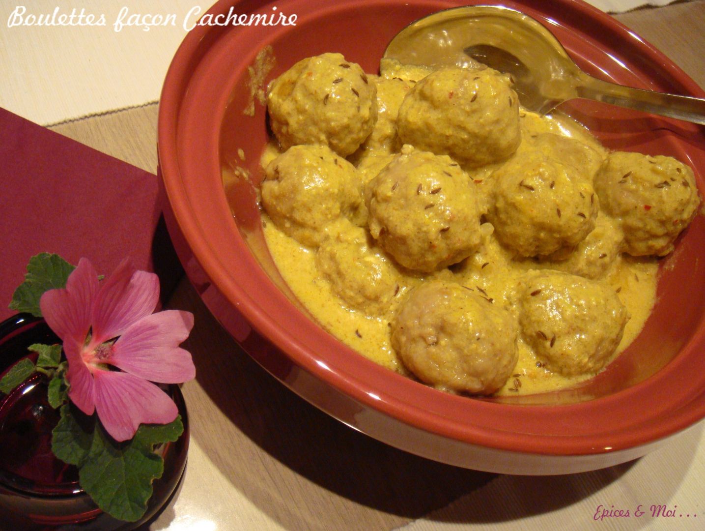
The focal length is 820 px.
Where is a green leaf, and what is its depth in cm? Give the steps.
Position in the image: (113, 462)
Edge pixels: (53, 436), (154, 479)
Apparent span = sqrt((154 - 53)^2 + (479 - 436)^2) = 110 px
True span ≈ 3.7 cm
Depth = focal length * true span / apparent span = 820 * 3.7 / 110 = 27.6 cm
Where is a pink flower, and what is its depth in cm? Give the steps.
Position in the image: (129, 351)
Edge pixels: (82, 258), (151, 423)
Apparent span = sqrt((151 - 82)^2 + (423 - 258)^2) = 179 px
True span ≈ 6.0 cm
Depth = focal length * true span / apparent span = 820 * 6.0 / 179 = 27.5 cm
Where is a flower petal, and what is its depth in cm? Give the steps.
Position in the image: (129, 403)
Edge pixels: (95, 394), (176, 417)
Apparent span = sqrt((176 - 95)^2 + (417 - 394)^2) = 84 px
True span ≈ 2.8 cm
Depth = focal length * true span / apparent span = 820 * 2.8 / 84 = 27.3 cm
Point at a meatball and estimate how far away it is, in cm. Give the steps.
Position in the image: (455, 339)
Edge pixels: (400, 309), (512, 369)
Apparent span = sqrt((512 - 400)^2 + (369 - 309)^2) = 127 px
True span ≈ 5.4 cm
Depth = focal length * true span / apparent span = 820 * 5.4 / 127 = 34.9 cm
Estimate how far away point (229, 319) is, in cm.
32.0
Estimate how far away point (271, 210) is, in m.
0.396
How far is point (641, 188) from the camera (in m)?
0.414
